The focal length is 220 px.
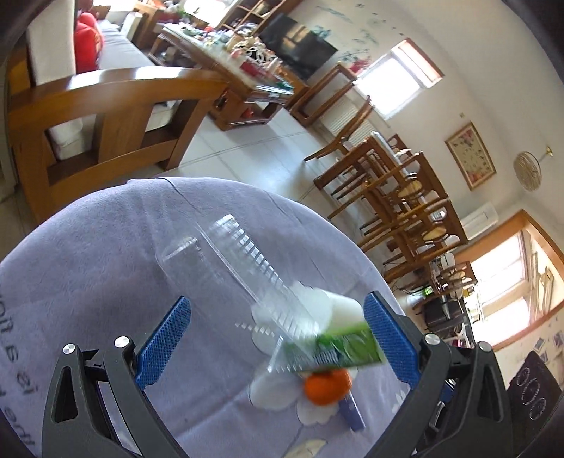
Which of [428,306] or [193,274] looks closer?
[193,274]

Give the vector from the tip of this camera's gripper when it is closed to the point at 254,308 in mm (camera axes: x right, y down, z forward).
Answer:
(-17, 20, 28)

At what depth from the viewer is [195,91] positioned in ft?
2.204

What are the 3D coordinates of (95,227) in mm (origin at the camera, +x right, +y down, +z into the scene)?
(-111, -5, 99)

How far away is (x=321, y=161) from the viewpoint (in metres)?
2.526

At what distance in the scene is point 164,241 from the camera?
131 millimetres

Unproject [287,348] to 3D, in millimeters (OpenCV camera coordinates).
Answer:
(8, 89, 155)

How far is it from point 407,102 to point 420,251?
2.361 m

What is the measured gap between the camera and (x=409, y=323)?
0.074 metres

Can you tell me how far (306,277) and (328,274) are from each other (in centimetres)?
3.8

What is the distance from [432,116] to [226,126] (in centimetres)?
308.1

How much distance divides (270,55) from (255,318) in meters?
2.219

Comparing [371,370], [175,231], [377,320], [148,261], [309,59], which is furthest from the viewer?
[309,59]

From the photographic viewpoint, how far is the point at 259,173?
62.30 inches

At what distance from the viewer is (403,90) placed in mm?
2398

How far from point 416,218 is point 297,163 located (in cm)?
124.8

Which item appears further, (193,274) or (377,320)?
(193,274)

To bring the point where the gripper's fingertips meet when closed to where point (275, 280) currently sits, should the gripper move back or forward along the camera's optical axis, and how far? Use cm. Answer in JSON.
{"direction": "forward", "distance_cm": 5.3}

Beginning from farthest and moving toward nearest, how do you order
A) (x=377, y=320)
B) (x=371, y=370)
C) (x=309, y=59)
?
(x=309, y=59) > (x=371, y=370) > (x=377, y=320)

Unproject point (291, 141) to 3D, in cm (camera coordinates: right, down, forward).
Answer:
(15.4, -104.5, 226.3)

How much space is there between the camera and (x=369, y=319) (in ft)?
0.325

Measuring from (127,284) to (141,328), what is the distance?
0.026 m

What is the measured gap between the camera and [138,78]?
16.34 inches

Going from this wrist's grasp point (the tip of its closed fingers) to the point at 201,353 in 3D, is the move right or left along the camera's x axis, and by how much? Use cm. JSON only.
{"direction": "left", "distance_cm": 4.7}

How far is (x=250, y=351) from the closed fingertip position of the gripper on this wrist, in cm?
5.2

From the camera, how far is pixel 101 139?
0.489 meters

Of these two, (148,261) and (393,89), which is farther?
(393,89)
